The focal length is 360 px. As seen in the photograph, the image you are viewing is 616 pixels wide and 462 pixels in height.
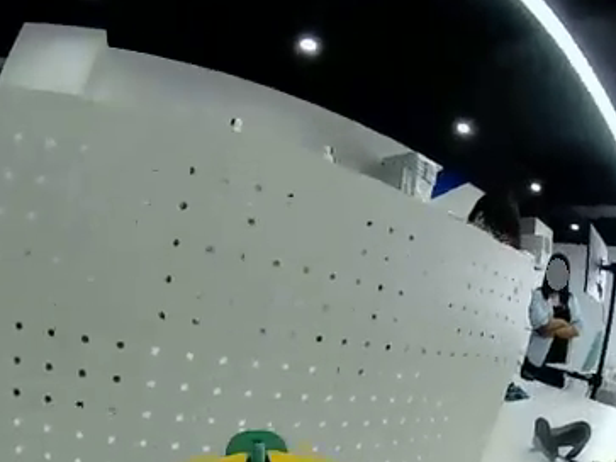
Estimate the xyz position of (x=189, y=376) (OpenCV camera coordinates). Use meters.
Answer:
(-0.085, 0.105, 0.234)

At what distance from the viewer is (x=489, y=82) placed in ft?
8.920

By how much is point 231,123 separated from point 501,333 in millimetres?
2080

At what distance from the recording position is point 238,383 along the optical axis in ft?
0.824

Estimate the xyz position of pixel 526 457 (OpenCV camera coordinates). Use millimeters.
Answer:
(516, 461, 567)

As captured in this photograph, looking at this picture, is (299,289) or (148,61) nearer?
(299,289)

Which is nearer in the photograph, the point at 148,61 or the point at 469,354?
the point at 469,354

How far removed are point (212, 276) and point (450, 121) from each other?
12.047ft

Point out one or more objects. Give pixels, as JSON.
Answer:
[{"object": "green plastic hook", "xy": [258, 452]}]

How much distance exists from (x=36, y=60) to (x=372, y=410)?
2.884 m

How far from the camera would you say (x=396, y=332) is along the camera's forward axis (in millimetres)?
321

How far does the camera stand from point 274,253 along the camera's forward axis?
267mm

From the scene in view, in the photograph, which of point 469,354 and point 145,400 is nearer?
point 145,400

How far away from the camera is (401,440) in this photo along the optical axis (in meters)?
0.330

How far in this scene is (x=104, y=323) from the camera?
209mm

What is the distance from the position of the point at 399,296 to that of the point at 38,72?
2762mm

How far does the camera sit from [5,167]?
0.589 ft

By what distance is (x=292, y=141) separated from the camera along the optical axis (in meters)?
3.002
